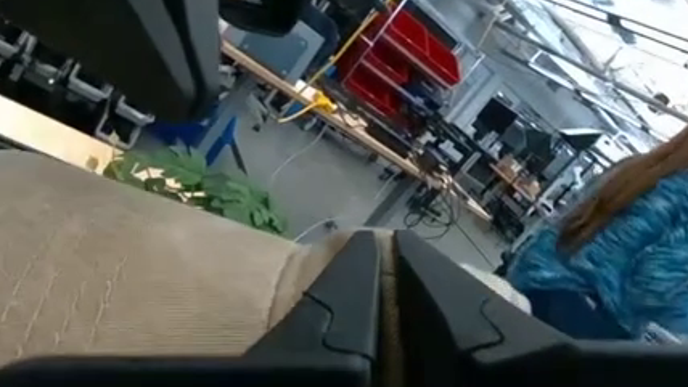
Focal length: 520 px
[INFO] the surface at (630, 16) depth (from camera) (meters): 4.44
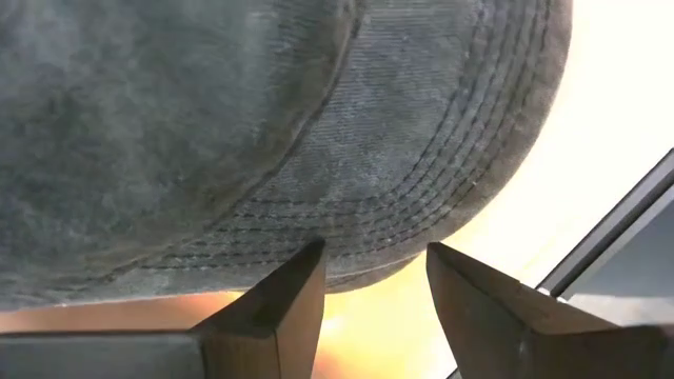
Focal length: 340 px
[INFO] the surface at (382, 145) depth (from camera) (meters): 0.11
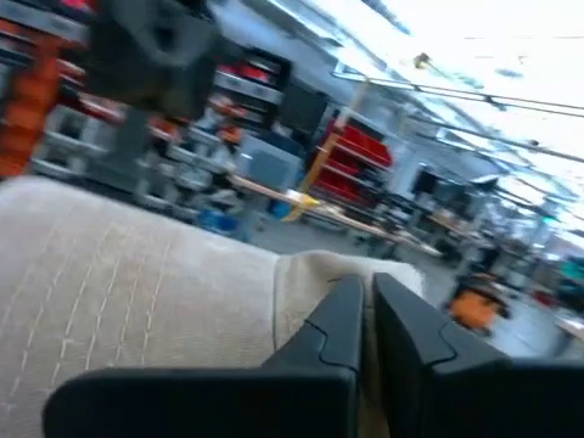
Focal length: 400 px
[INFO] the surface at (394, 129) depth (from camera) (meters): 4.81
